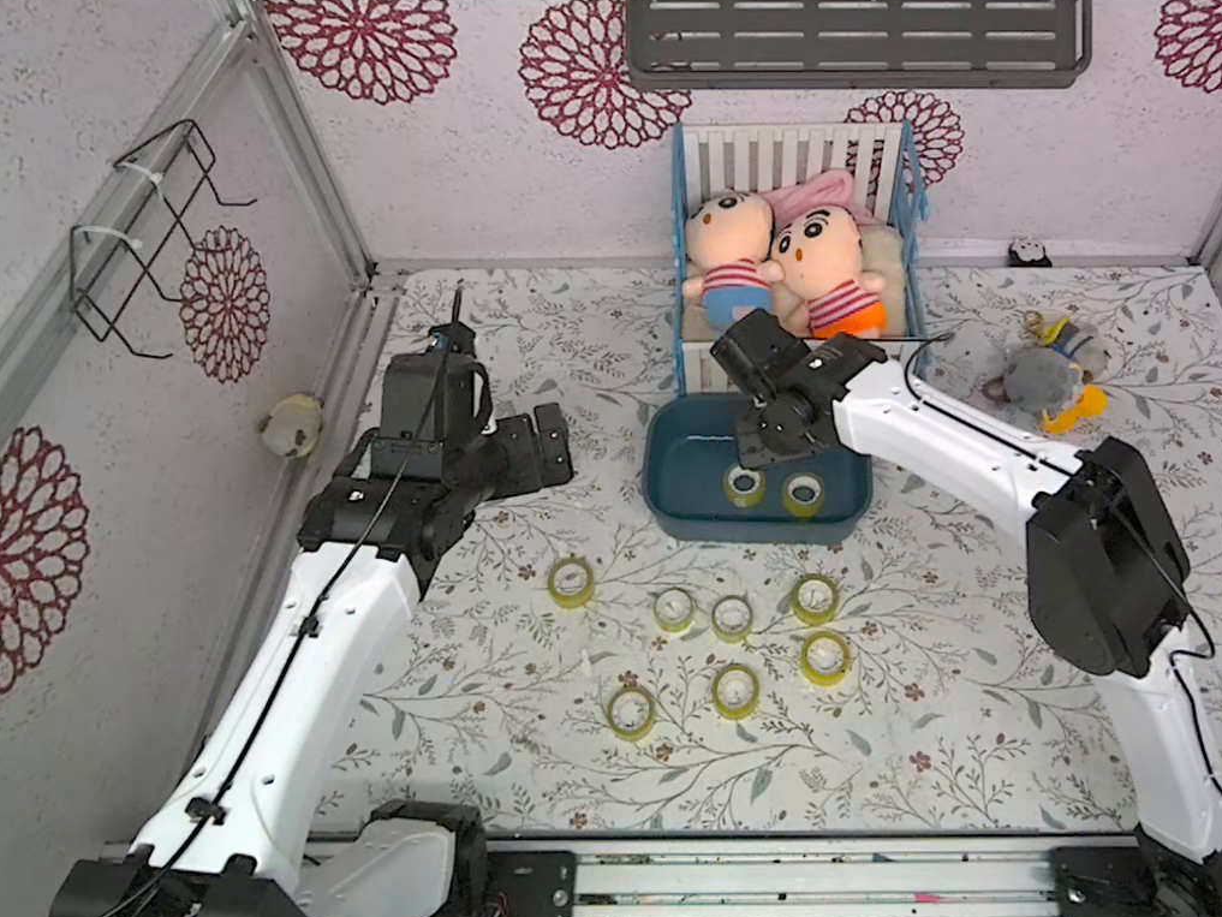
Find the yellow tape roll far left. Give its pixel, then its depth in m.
(571, 582), 0.945 m
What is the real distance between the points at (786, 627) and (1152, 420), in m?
0.518
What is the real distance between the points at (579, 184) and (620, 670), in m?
0.618
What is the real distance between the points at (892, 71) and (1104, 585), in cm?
60.8
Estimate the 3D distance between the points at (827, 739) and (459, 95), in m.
0.830
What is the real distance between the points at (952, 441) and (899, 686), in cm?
38.1
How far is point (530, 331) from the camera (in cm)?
117.2
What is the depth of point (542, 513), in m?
0.997
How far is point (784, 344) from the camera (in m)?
0.759
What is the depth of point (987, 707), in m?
0.861
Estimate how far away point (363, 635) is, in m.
0.496
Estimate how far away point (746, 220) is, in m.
1.079
